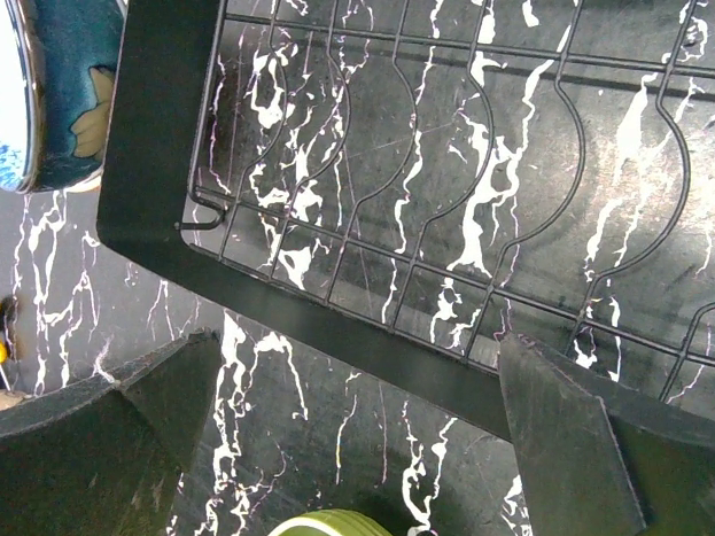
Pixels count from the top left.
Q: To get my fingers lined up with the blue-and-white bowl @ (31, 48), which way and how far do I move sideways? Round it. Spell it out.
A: Left thirteen centimetres.
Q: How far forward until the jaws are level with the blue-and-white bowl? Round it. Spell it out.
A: Twelve centimetres.
